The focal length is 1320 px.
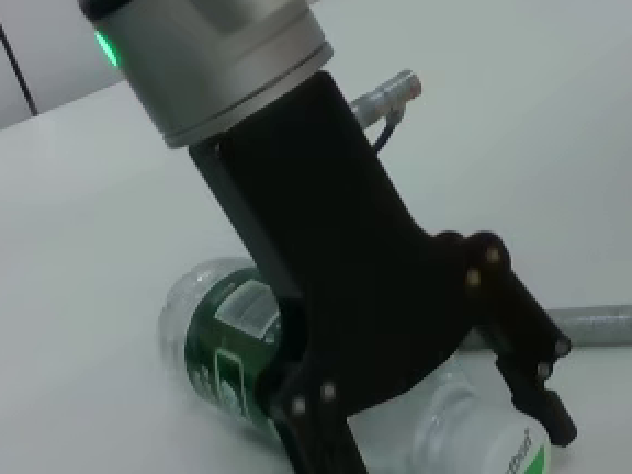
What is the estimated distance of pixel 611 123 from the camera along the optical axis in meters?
0.673

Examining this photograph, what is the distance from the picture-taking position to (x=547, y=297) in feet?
1.798

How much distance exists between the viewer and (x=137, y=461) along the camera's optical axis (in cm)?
52.8

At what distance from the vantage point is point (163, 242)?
696mm

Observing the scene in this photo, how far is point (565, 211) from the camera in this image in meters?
0.606

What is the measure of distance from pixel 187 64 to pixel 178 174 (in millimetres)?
409

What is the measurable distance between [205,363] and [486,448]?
5.18 inches

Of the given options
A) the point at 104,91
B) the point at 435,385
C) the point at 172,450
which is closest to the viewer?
the point at 435,385

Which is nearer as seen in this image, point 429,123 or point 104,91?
point 429,123

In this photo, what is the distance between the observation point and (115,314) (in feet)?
2.106

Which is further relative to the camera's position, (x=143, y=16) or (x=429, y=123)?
(x=429, y=123)

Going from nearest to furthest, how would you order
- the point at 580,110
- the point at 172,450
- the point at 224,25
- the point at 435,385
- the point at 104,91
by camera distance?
the point at 224,25 < the point at 435,385 < the point at 172,450 < the point at 580,110 < the point at 104,91

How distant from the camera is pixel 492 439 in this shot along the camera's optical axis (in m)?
0.408

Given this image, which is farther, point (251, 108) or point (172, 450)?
point (172, 450)

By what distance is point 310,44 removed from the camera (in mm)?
373

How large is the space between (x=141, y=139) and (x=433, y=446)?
459mm

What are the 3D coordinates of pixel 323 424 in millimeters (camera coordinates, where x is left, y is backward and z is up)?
(-2, -383, -54)

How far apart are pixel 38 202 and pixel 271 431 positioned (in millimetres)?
358

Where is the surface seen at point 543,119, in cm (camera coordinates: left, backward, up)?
(-12.1, -70.1, 6.3)

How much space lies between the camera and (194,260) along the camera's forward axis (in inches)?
26.33

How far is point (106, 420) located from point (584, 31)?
15.61 inches

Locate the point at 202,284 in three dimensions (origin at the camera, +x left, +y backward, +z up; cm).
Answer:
(4.4, -52.0, -1.8)

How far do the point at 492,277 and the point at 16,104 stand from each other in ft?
1.995
